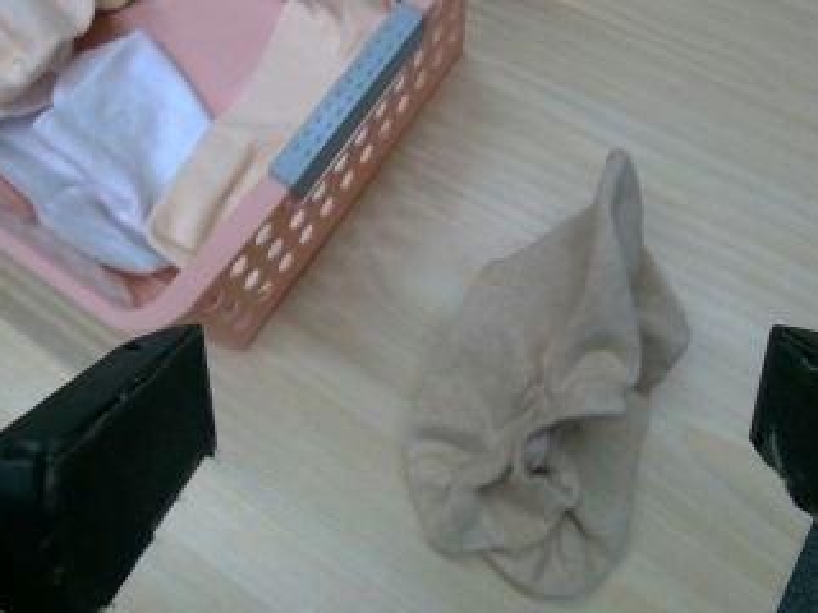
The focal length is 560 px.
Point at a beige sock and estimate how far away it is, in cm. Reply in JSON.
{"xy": [566, 340], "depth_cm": 22.3}
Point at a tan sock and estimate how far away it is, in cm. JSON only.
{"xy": [1, 39], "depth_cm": 26.7}
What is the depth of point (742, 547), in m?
0.213
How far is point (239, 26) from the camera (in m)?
0.295
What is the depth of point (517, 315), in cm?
24.5
